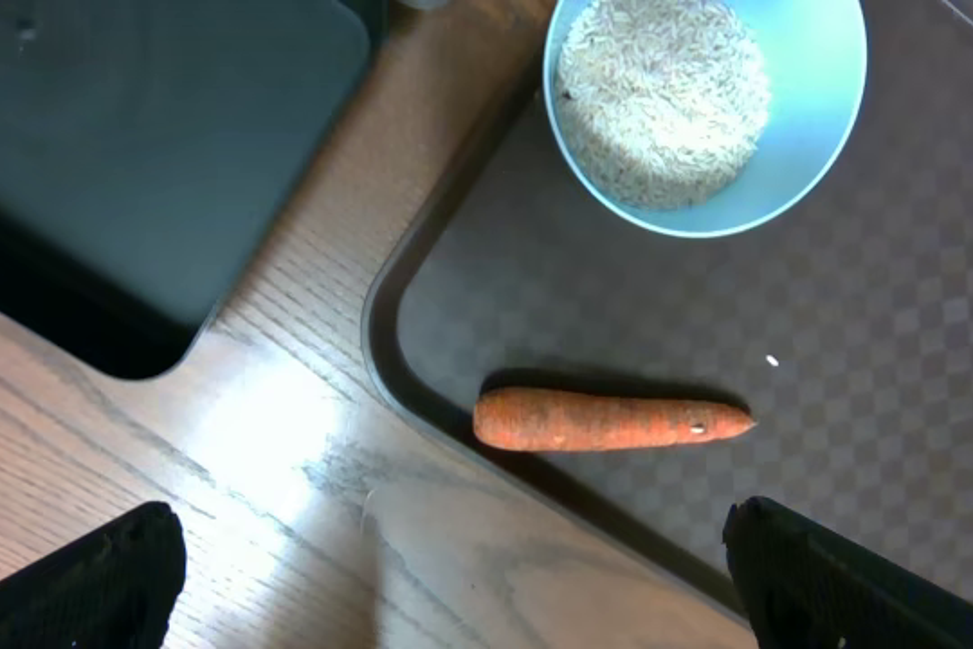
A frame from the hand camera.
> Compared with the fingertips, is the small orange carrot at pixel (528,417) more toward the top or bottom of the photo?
The small orange carrot at pixel (528,417) is nearer the top of the photo than the fingertips.
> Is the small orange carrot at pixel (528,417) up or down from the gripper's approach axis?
For pointing at the small orange carrot at pixel (528,417), the required vertical shift in the gripper's frame is down.
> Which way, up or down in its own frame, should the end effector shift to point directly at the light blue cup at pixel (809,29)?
In the end effector's frame, the vertical direction toward the light blue cup at pixel (809,29) is up.
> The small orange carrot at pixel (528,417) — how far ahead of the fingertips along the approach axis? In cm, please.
The small orange carrot at pixel (528,417) is 14 cm ahead.
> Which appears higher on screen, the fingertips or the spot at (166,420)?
In the image, the spot at (166,420) appears higher than the fingertips.
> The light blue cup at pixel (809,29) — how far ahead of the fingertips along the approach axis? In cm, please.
The light blue cup at pixel (809,29) is 18 cm ahead.
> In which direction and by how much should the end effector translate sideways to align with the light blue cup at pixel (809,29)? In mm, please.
140 mm to the right to line up with the light blue cup at pixel (809,29).
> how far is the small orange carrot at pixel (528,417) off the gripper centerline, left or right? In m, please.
Something like 0.03 m to the right.
